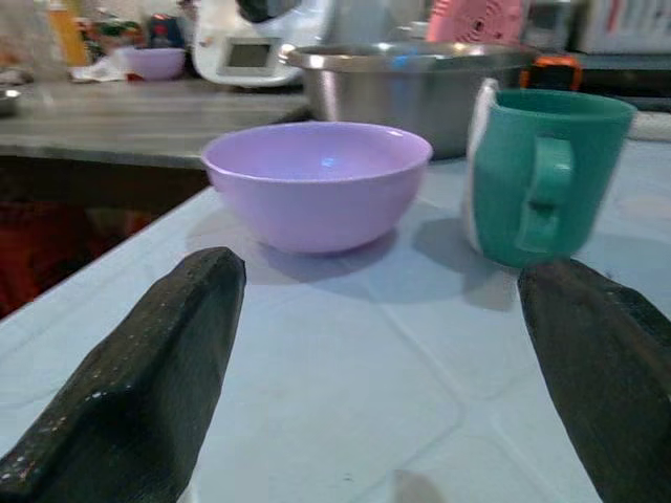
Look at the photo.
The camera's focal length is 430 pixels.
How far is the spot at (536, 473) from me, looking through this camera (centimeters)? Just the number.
13.9

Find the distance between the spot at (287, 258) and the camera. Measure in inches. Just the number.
10.7

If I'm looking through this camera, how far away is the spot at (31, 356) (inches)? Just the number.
7.7

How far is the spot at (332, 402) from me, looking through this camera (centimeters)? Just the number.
16.9

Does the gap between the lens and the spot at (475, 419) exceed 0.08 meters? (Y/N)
Y

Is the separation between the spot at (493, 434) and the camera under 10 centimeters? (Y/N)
N

